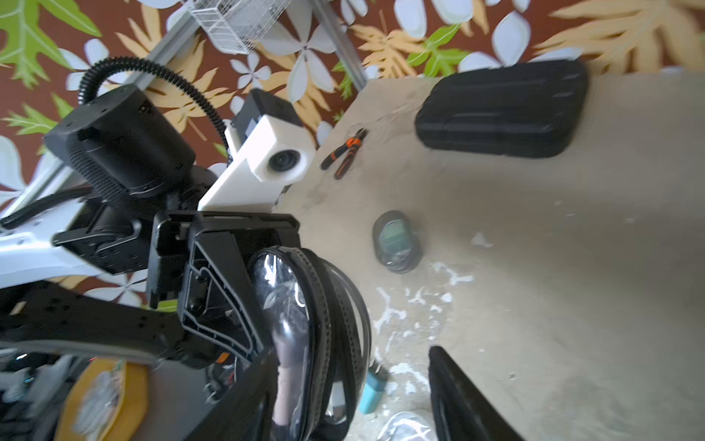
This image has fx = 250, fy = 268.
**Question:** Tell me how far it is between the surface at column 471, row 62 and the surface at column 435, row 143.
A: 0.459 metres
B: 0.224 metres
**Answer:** B

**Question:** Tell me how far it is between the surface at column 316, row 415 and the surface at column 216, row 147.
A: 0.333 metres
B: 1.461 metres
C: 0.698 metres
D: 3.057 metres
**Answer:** C

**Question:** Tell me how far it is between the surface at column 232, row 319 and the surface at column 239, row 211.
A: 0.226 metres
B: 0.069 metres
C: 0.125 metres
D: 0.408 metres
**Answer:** B

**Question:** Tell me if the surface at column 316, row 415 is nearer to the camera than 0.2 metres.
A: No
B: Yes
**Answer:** B

